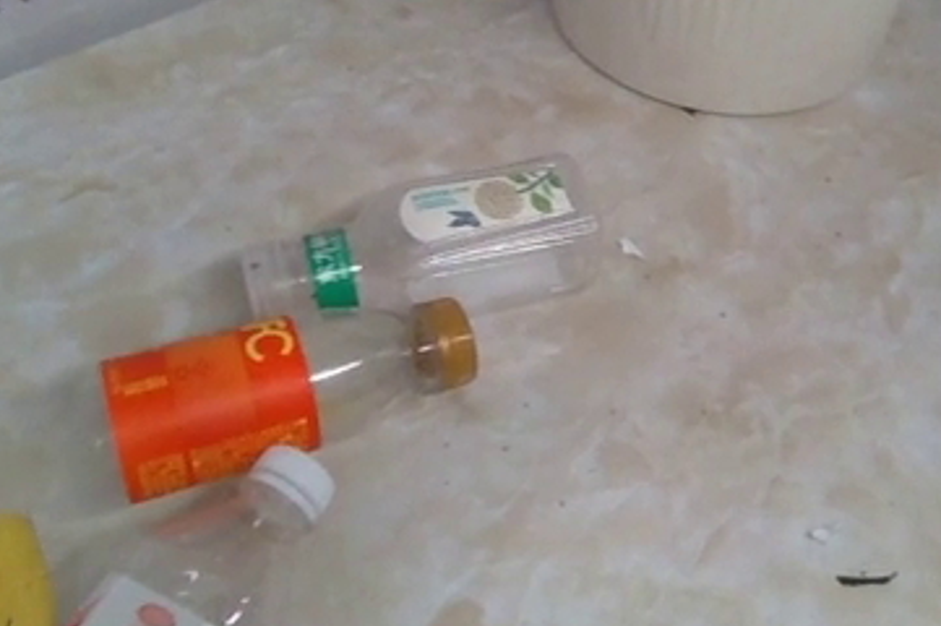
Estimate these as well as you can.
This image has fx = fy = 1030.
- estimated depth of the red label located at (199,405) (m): 0.391
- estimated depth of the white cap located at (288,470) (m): 0.386
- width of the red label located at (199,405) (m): 0.074
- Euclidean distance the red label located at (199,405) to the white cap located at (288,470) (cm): 4.3
